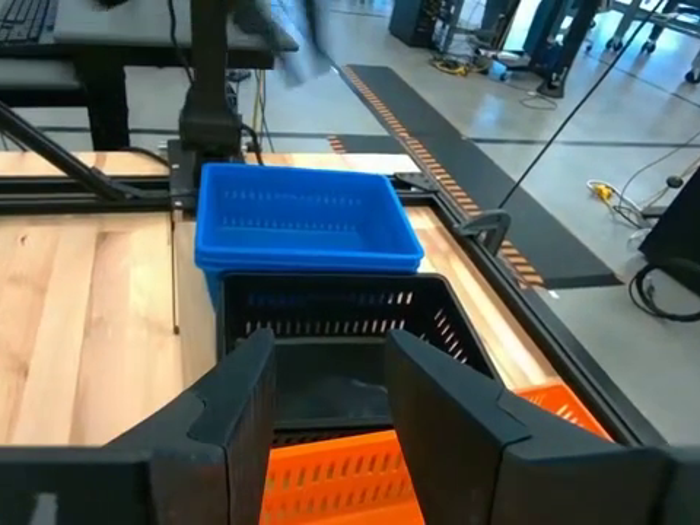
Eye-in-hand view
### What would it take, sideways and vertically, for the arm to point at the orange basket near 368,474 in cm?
2.6 cm to the right, then 11.8 cm down

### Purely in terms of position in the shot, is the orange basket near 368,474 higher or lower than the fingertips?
Lower

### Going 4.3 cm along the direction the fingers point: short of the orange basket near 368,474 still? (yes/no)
Yes

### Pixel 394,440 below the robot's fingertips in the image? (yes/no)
Yes

